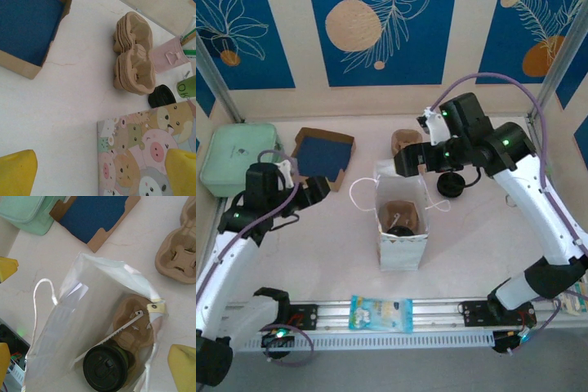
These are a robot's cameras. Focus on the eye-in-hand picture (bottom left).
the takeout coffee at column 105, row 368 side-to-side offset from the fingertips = Right: 3 centimeters.
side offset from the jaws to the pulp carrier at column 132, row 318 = Right: 11 centimeters.
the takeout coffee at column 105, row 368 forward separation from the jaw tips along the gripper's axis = 14 centimeters.
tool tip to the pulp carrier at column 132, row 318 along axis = 26 centimeters.
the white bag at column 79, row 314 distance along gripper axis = 15 centimeters.
